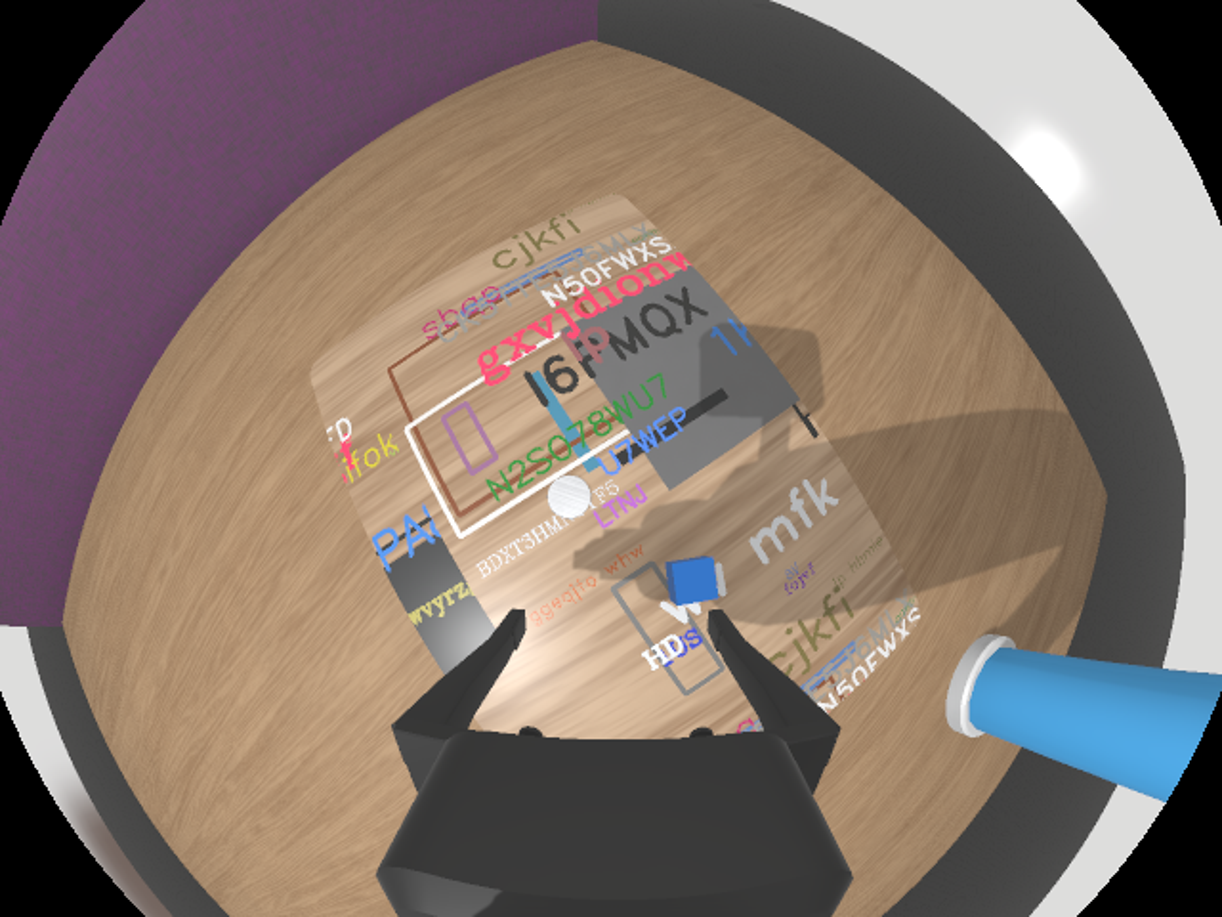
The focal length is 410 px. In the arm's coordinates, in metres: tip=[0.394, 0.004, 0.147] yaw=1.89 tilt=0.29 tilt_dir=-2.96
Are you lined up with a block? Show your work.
Block: at (692, 579)
Where the gripper would land: (611, 599)
Error right in the picture ≈ 0.041 m
Error up in the picture ≈ 0.013 m
Picture right, in the arm's axes = (cos(yaw), sin(yaw)) = (cos(1.89), sin(1.89)) = (-0.314, 0.949)
Picture up, in the arm's axes = (-sin(yaw), cos(yaw)) = (-0.949, -0.314)
Move = error right · picture right + error up · picture up = 0.041 · (-0.314, 0.949) + 0.013 · (-0.949, -0.314) = (-0.025, 0.035) m
New position = tip + move = (0.394, 0.004) + (-0.025, 0.035) = (0.369, 0.039) m
Length of the move = √((-0.025)² + 0.035²) = 0.043 m
Lined up (within 0.02 m)? 0.043 ≥ 0.02, so no
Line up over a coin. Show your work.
Coin: at (569, 497)
Where the gripper would land: (611, 599)
Error right in the picture ≈ -0.025 m
Error up in the picture ≈ 0.059 m
Picture right, in the arm's axes = (cos(yaw), sin(yaw)) = (cos(1.89), sin(1.89)) = (-0.314, 0.949)
Picture up, in the arm's axes = (-sin(yaw), cos(yaw)) = (-0.949, -0.314)
Move = error right · picture right + error up · picture up = -0.025 · (-0.314, 0.949) + 0.059 · (-0.949, -0.314) = (-0.048, -0.042) m
New position = tip + move = (0.394, 0.004) + (-0.048, -0.042) = (0.346, -0.038) m
Length of the move = √((-0.048)² + (-0.042)²) = 0.064 m
Already lined up (within 0.02 m)? 0.064 ≥ 0.02, so no
